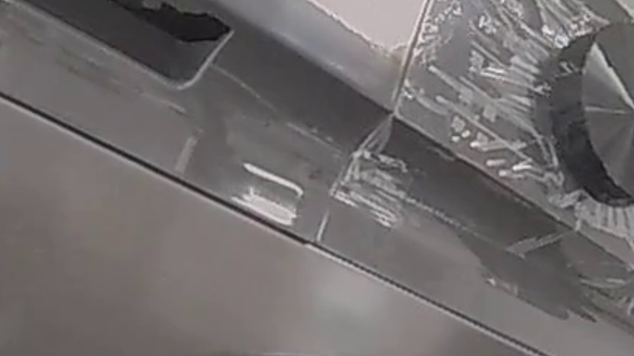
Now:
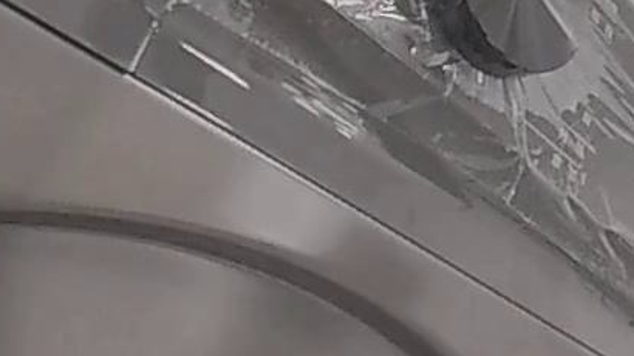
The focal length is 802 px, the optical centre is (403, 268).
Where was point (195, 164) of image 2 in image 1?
[357, 311]
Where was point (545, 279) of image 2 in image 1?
out of view
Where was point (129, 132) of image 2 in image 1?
[301, 290]
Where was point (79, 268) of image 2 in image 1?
out of view
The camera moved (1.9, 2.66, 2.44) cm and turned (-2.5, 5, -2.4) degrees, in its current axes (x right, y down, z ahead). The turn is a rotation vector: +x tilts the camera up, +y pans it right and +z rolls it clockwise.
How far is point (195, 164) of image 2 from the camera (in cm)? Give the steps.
Same point in image 1: (357, 311)
Lens distortion: small
Without the rotation = (357, 311) rotated by (2.5, -5, 2.4) degrees = (285, 273)
Parallax in y = 273 - 164 = 109 px
Pixels from centre = 273 - 268 = 5 px
Depth = (focal length * move down - pixels from centre * move ahead) / parallax = (802 * 2.66 - 5 * 2.44) / 109 = (2133.32 - 12.2) / 109 = 2121.12 / 109 = 19.5 cm
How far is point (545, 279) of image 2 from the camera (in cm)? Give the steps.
Same point in image 1: out of view, so can't triangulate
Depth: about 27.1 cm
